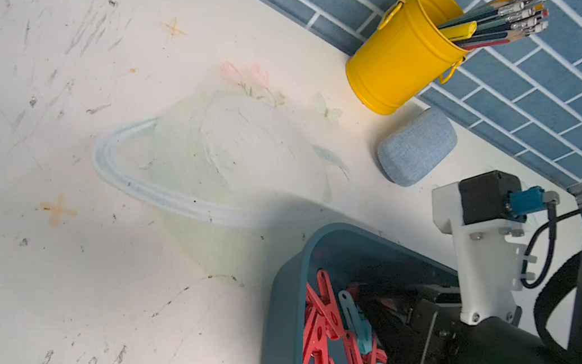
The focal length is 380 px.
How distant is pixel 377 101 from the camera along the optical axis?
0.517 metres

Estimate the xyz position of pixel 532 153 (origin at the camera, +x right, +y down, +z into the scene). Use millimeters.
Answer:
(434, -45, 765)

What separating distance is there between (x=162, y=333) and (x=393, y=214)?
29.9 cm

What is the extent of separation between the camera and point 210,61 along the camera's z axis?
0.394 metres

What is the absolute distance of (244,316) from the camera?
29.8 cm

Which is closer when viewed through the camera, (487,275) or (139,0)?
(487,275)

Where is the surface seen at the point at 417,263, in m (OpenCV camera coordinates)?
(0.110, 0.070, 0.354)

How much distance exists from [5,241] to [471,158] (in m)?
0.619

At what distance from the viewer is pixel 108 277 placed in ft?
0.823

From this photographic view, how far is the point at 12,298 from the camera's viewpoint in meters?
0.212

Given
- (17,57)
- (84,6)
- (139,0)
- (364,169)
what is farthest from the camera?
(364,169)

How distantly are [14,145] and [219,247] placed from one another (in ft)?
0.555

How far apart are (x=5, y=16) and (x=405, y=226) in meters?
0.442

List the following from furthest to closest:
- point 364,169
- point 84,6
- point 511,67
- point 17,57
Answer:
point 511,67 > point 364,169 > point 84,6 > point 17,57

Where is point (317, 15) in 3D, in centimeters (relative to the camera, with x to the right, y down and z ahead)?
(3.2, -21.3, 54.4)

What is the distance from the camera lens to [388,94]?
50.8 cm

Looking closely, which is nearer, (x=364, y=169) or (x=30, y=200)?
(x=30, y=200)

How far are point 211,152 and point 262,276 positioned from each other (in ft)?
0.377

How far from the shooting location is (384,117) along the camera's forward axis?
537 millimetres

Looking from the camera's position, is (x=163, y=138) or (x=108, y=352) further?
(x=163, y=138)

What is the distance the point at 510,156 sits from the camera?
0.705 metres

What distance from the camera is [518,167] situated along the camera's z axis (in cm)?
71.1

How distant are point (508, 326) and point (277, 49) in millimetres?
351
